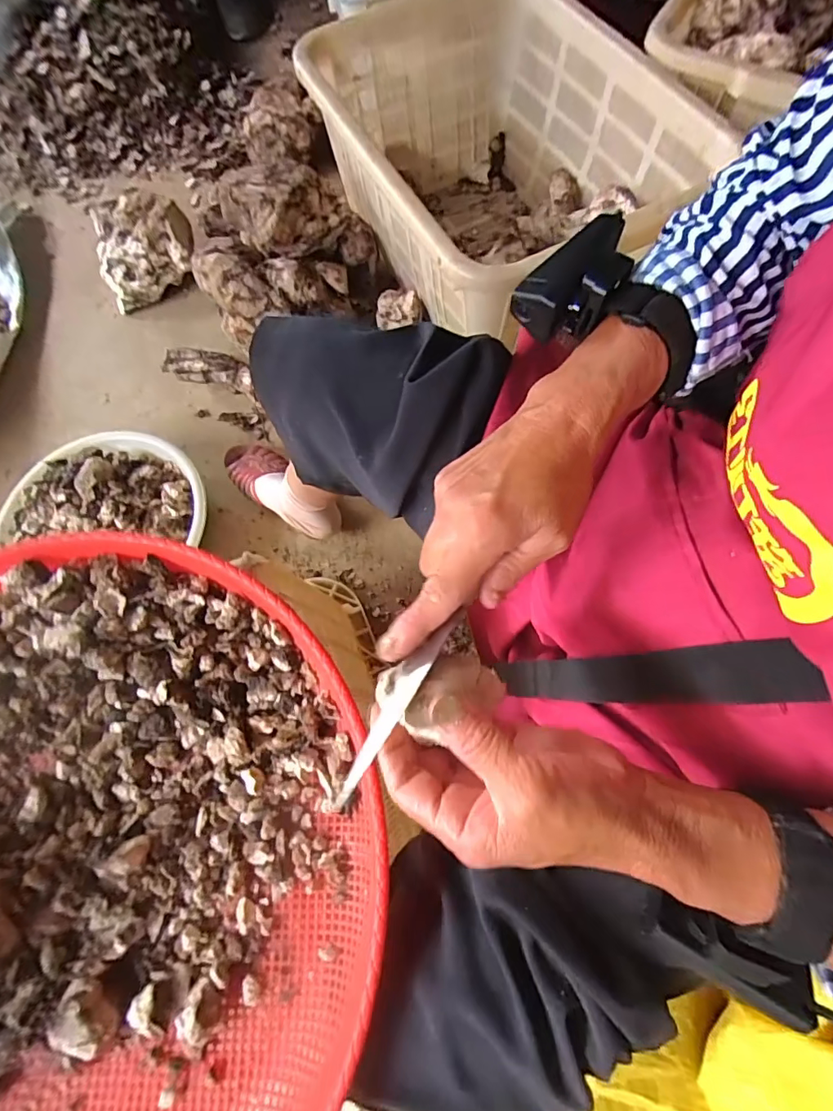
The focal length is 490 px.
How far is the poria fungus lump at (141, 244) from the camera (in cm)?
94.4
